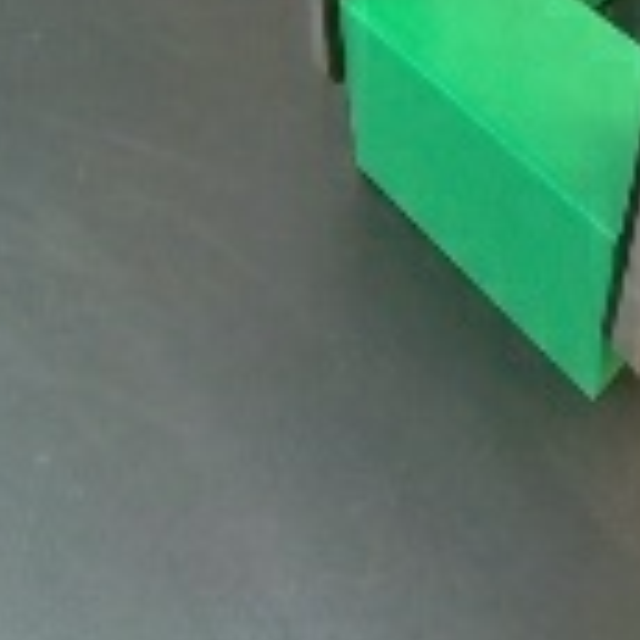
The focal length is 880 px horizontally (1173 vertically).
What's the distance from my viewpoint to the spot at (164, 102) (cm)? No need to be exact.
19 centimetres
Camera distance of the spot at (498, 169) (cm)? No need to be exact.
14 centimetres
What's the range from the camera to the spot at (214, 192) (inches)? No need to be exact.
7 inches
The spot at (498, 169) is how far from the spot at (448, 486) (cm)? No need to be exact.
4 centimetres
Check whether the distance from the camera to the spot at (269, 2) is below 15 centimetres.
nope
